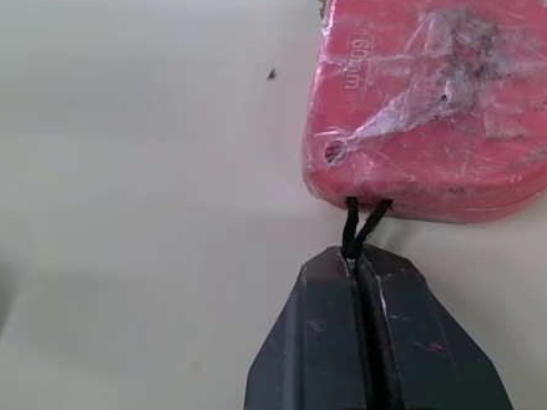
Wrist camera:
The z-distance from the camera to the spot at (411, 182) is 0.092 meters.
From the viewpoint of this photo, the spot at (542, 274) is 0.090 meters away.
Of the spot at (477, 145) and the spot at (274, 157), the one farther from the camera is the spot at (274, 157).
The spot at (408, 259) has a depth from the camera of 0.089 meters.
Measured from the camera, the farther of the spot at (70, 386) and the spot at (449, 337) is the spot at (70, 386).
